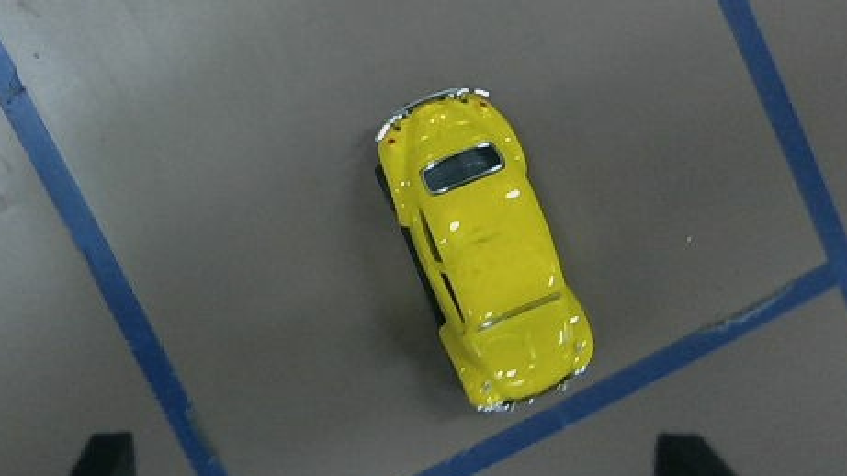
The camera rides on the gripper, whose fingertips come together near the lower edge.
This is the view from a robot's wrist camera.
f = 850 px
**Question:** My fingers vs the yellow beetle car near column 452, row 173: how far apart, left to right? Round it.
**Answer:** Roughly 3 cm right for the yellow beetle car near column 452, row 173.

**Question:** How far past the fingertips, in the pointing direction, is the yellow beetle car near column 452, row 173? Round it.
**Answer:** The yellow beetle car near column 452, row 173: 11 cm.

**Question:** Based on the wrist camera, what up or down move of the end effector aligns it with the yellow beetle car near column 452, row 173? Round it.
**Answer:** Shift 4 cm up to line up.

